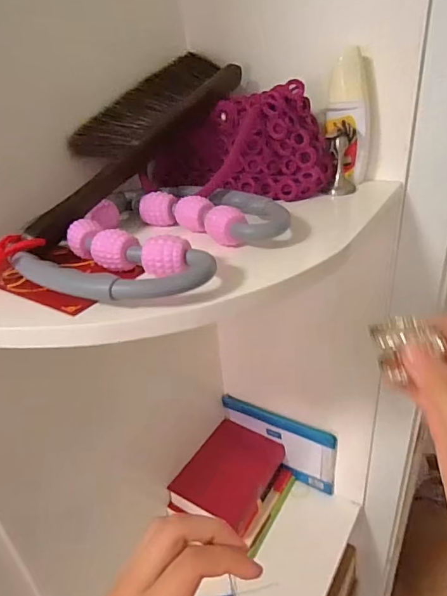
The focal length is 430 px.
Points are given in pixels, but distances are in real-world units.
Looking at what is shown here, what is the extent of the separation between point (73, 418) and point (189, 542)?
30.23 inches

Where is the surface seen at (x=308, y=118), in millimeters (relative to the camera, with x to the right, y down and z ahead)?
(99, -210, 514)

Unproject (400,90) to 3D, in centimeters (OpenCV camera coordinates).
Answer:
(20.9, -24.6, 52.2)

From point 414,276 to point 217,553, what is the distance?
0.484m

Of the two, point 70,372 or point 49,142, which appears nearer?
point 49,142

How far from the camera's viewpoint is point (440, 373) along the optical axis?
24.2 centimetres

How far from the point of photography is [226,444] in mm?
921

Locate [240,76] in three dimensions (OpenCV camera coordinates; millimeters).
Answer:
(22, -285, 565)

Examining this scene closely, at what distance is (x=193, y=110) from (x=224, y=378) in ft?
1.811

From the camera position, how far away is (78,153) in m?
0.499

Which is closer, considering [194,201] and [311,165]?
[194,201]

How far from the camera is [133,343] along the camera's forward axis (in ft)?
3.374

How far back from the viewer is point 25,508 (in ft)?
2.747

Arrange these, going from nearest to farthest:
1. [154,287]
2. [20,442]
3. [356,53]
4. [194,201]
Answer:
1. [154,287]
2. [194,201]
3. [356,53]
4. [20,442]

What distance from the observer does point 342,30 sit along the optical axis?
53.3 cm

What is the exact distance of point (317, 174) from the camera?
51.2 centimetres

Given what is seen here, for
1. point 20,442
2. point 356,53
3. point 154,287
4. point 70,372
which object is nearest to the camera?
point 154,287

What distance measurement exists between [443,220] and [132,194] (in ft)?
1.281

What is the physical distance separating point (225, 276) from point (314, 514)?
66.9 cm

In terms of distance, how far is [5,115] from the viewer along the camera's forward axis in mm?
498

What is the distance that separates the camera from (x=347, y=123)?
0.507 meters

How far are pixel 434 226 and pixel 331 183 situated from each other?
5.74 inches

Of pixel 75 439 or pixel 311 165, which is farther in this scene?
pixel 75 439
